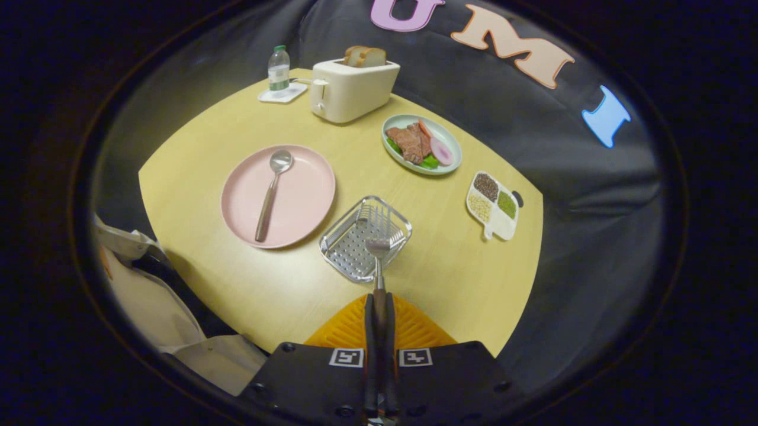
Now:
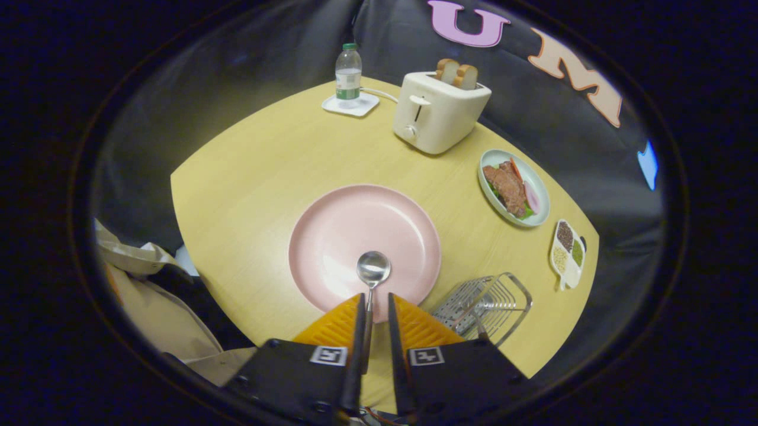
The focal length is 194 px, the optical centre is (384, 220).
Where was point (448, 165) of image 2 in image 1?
[356, 130]
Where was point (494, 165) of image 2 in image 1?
[401, 126]
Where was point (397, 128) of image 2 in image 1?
[311, 107]
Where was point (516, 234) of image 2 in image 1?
[421, 182]
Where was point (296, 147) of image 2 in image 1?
[236, 133]
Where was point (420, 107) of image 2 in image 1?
[324, 88]
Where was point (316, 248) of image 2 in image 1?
[242, 202]
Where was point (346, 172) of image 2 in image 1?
[269, 145]
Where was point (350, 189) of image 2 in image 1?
[267, 155]
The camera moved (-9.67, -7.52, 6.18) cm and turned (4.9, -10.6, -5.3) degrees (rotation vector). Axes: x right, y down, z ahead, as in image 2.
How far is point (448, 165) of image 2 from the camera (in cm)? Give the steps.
Match in image 1: (356, 130)
Lens distortion: too large to triangulate
Estimated depth ≈ 35.8 cm
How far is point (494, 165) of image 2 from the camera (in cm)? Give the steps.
Match in image 1: (401, 126)
Lens distortion: too large to triangulate
Estimated depth ≈ 36.4 cm
